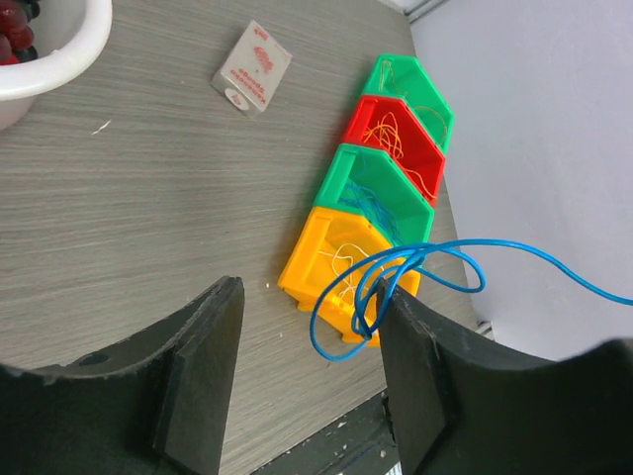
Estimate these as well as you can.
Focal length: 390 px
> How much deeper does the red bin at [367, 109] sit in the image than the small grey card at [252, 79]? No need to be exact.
approx. 13 cm
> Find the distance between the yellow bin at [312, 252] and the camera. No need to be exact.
approx. 47 cm
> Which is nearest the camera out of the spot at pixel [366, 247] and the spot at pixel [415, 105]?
the spot at pixel [366, 247]
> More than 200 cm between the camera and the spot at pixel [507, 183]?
no
